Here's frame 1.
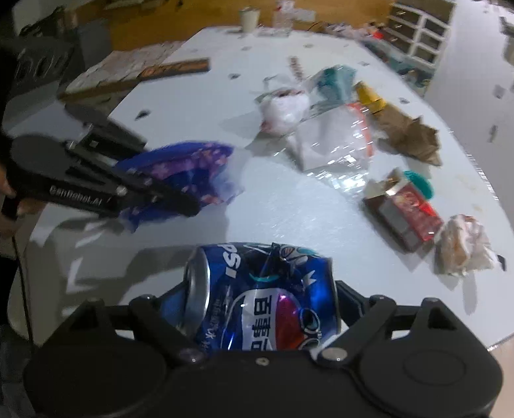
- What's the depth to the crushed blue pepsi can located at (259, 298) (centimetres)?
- 10.3 cm
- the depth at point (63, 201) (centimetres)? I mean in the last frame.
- 11.4 cm
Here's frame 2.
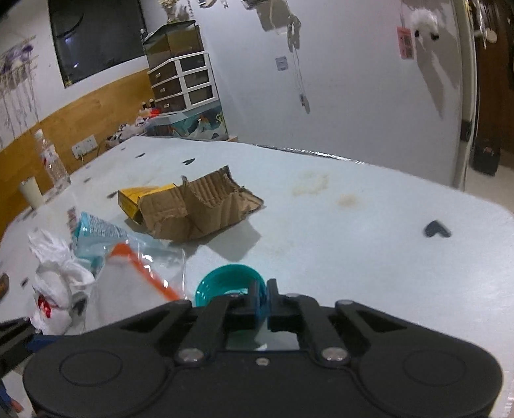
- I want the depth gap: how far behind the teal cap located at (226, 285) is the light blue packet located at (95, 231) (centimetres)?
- 7.0 cm
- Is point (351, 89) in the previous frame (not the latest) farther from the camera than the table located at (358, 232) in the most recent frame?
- yes
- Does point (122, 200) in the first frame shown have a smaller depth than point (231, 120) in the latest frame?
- yes
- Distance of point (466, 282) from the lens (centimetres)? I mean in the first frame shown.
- 19.1 cm
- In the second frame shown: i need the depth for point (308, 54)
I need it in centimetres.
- 75.6 cm
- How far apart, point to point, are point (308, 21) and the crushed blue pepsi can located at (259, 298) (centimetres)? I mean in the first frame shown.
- 172.5 cm
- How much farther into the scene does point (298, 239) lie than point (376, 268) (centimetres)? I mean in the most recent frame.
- 4.9 cm
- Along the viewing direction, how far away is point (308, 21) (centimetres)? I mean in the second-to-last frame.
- 122.9 cm
